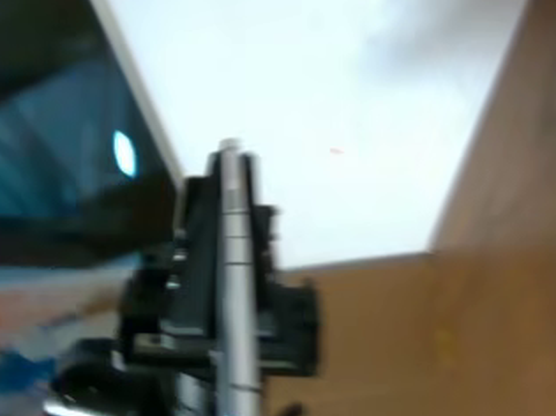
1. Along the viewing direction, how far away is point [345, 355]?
92.0 cm
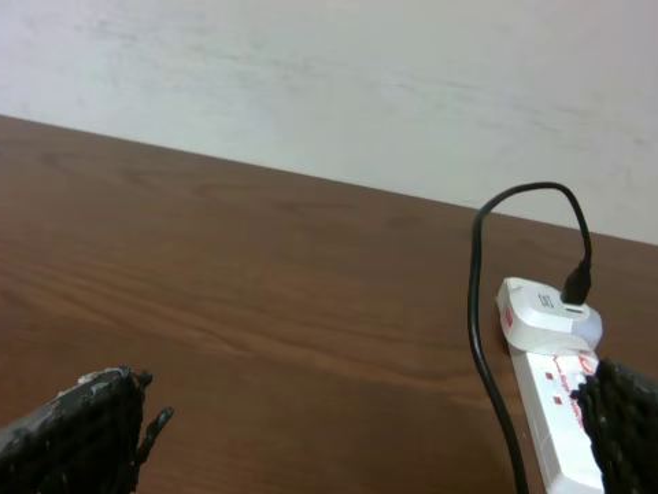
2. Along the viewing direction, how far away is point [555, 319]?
31.6 cm
